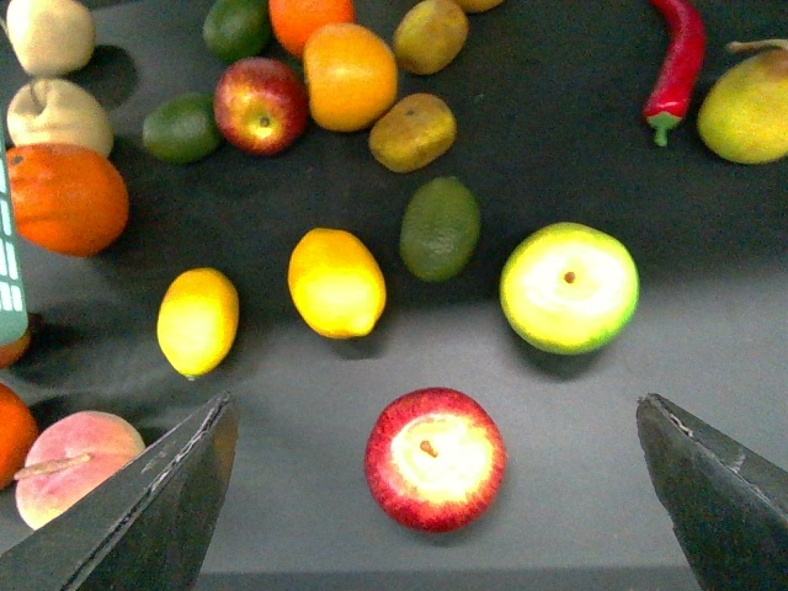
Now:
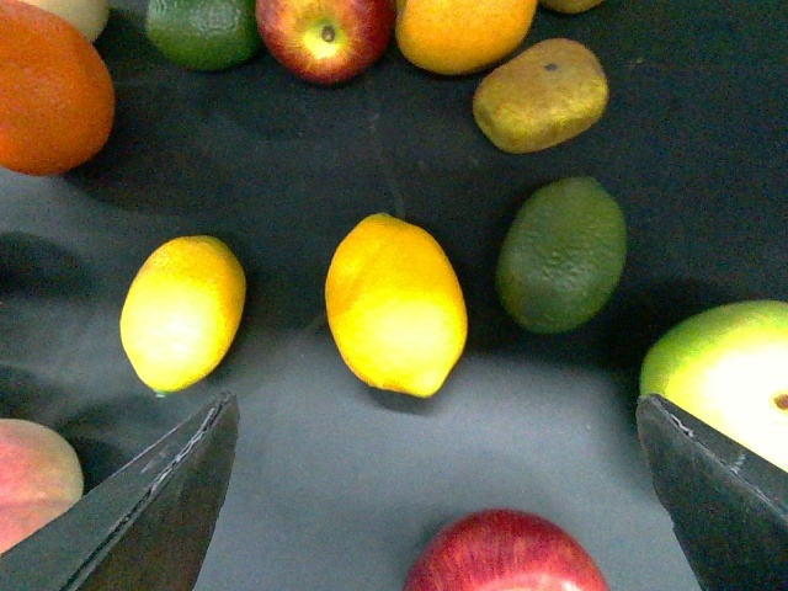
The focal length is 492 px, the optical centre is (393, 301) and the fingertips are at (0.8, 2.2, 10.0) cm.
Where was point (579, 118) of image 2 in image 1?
[437, 141]
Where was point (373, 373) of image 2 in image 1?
[325, 325]
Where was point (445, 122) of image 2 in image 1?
[356, 162]
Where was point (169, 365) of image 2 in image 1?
[194, 354]
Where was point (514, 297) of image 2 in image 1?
[410, 261]
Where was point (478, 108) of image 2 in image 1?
[372, 148]
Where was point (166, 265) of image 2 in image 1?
[180, 289]
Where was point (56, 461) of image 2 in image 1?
[128, 431]
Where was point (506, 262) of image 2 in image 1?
[402, 240]
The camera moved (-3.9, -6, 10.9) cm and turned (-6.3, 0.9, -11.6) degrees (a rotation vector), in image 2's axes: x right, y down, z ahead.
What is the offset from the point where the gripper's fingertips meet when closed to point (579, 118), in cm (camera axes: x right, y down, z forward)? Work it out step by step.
In image 1: (437, 141)
Lens distortion: small
Corrected for the turn = (437, 141) rotated by (6.3, -0.9, 11.6) degrees = (469, 92)
Shift in x = 469 − 579 = -110 px
Pixels from centre = 469 − 393 = 76 px
Depth = (focal length × move right − pixels from centre × move ahead) ÷ shift = (492 × (-3.9) − 76 × 10.9) ÷ (-110) = (-1918.8 − 828.4) ÷ (-110) = -2747.2 ÷ (-110) = 25.0 cm
Right of the camera = (x − centre x) × depth ÷ focal length = (579 − 393) × 25.0 ÷ 492 = 9.5 cm
Down from the camera = (y − centre y) × depth ÷ focal length = (118 − 301) × 25.0 ÷ 492 = -9.3 cm
Offset = (right, down, depth) − fingertips = (9.5, -9.3, 25.0) − (0.8, 2.2, 10.0) = (8.7, -11.5, 15.0) cm
Would closing now pinch that exact spot? no
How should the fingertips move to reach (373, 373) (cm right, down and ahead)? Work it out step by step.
In image 1: (325, 325)
Lens distortion: small
Corrected for the turn = (325, 325) rotated by (6.3, -0.9, 11.6) degrees = (319, 256)
Shift in y = 256 − 373 = -117 px
Pixels from centre = 256 − 301 = -45 px
Depth = (focal length × move down − pixels from centre × move ahead) ÷ shift = (492 × (-6) − (-45) × 10.9) ÷ (-117) = (-2952 − (-490.5)) ÷ (-117) = -2461.5 ÷ (-117) = 21.0 cm
Right of the camera = (x − centre x) × depth ÷ focal length = (373 − 393) × 21.0 ÷ 492 = -0.9 cm
Down from the camera = (y − centre y) × depth ÷ focal length = (373 − 301) × 21.0 ÷ 492 = 3.1 cm
Offset = (right, down, depth) − fingertips = (-0.9, 3.1, 21.0) − (0.8, 2.2, 10.0) = (-1.7, 0.9, 11.0) cm
Would closing now pinch that exact spot? no
